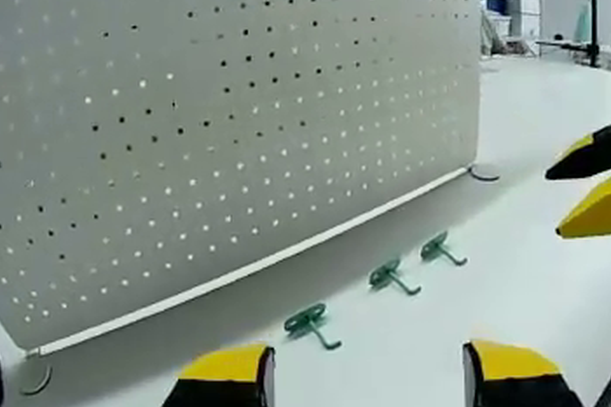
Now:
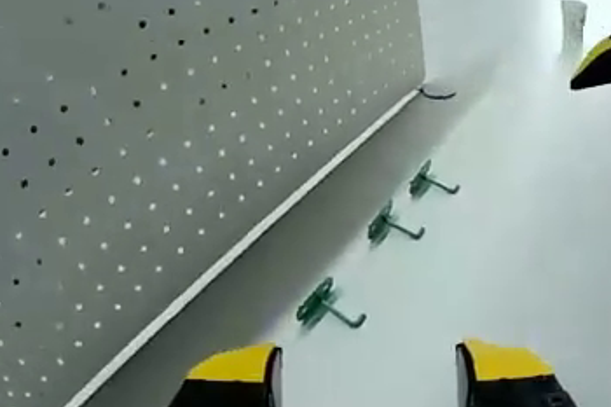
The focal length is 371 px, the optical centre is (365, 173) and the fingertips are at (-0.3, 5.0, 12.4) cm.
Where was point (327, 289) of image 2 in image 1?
[318, 313]
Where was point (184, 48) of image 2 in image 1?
[253, 89]
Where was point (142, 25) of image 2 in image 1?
[222, 64]
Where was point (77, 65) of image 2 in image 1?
[163, 82]
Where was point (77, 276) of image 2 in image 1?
[122, 238]
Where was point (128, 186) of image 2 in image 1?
[183, 184]
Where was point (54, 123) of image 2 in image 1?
[138, 119]
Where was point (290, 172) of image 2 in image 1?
[324, 213]
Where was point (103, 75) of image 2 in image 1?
[182, 95]
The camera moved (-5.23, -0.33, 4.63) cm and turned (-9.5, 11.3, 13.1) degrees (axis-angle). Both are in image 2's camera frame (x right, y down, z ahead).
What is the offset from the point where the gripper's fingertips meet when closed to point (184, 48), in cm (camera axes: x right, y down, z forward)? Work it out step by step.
In image 1: (253, 89)
Lens distortion: too large to triangulate
Estimated depth ≈ 24.5 cm
Right of the camera ≈ -13.7 cm
Down from the camera ≈ -9.5 cm
From the fingertips = (right, down, depth) - fingertips = (-13.7, -9.5, 24.5) - (-0.3, 5.0, 12.4) = (-13.4, -14.5, 12.1) cm
Between the fingers? no
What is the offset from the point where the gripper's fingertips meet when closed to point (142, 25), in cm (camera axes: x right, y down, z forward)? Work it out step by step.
In image 1: (222, 64)
Lens distortion: too large to triangulate
Estimated depth ≈ 21.1 cm
Right of the camera ≈ -15.7 cm
Down from the camera ≈ -10.4 cm
From the fingertips = (right, down, depth) - fingertips = (-15.7, -10.4, 21.1) - (-0.3, 5.0, 12.4) = (-15.4, -15.4, 8.7) cm
Between the fingers? no
